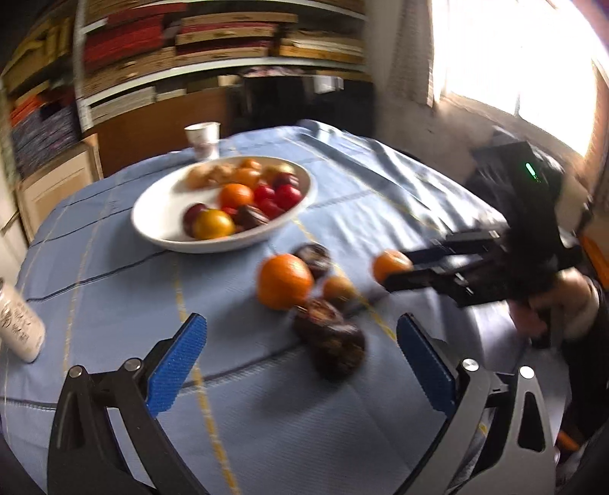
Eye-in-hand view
Estimate, in the real 3D scene, the distance from the spot at pixel 400,110 to the spot at pixel 308,79. Report lengths in inches. Return JSON.
Answer: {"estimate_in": 27.3}
Where along the depth axis is the spot at pixel 164,256, counting from the camera (inches)? Return JSON.
Answer: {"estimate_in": 9.7}
Could you figure out which of the spot at pixel 382,227 and the spot at pixel 308,79 is farther away? Return JSON.
Answer: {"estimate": "spot at pixel 308,79"}
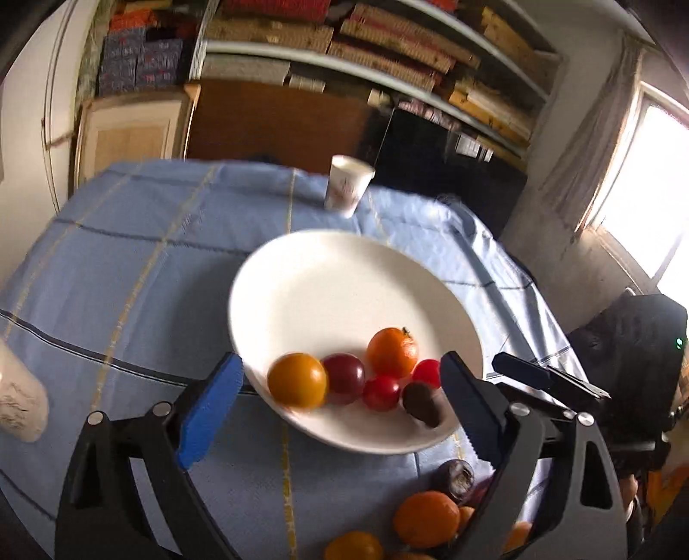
Estimate, in the real 3D scene, the distance from the spot at pixel 282,479 to the spot at pixel 376,80. Report lengths in inches. Return JSON.
Answer: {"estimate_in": 53.1}
Where along the depth axis is the spot at pixel 376,80, counting from the camera (inches)? Return JSON.
Answer: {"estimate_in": 37.2}
Could you figure out which of the spot at pixel 117,310 and the spot at pixel 318,99 is farther away? Return JSON.
Answer: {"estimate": "spot at pixel 318,99"}
